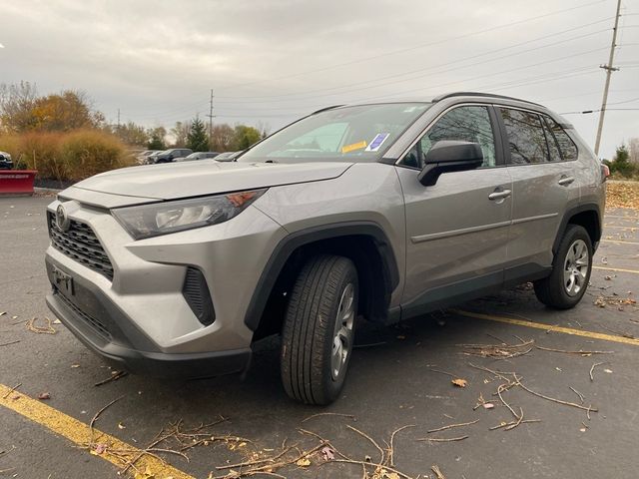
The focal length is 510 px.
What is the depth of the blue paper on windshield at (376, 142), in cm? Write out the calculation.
Endpoints: (364, 150), (390, 133)
True size ≈ 18.9 cm
Size in the image = √((390 − 364)² + (150 − 133)²) = 31 px
Distance from the camera = focal length × true size ÷ size in the image = 510 × 18.9 ÷ 31 = 310.9 cm
